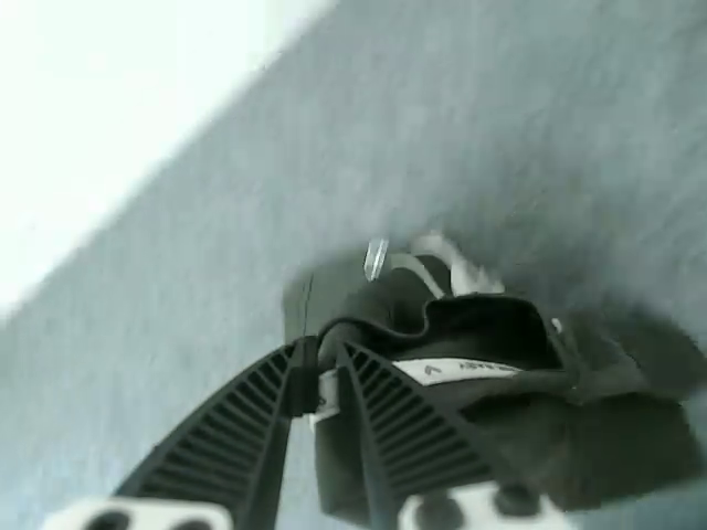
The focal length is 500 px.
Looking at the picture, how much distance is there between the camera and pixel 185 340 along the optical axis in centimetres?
42.1

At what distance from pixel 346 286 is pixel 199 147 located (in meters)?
0.218

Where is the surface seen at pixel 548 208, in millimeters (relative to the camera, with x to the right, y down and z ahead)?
(128, -38, 324)

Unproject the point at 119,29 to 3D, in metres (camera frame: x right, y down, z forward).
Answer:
(-0.182, -0.187, 0.395)

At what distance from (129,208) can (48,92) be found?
12.7 cm

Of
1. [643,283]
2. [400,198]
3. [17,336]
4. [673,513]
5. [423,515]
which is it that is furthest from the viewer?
[17,336]

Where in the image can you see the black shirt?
[519,399]

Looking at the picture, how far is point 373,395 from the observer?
109 millimetres

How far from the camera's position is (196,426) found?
9.5 cm

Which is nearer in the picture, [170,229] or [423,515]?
[423,515]

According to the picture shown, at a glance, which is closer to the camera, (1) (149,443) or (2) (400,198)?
(2) (400,198)

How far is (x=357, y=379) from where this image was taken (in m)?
0.113

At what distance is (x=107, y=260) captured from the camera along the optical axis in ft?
1.595

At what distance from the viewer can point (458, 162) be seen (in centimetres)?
35.9

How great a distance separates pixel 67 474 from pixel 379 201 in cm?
36.2

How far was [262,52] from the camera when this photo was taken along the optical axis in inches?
18.37

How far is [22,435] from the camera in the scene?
0.475m

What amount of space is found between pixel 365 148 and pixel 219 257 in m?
0.155
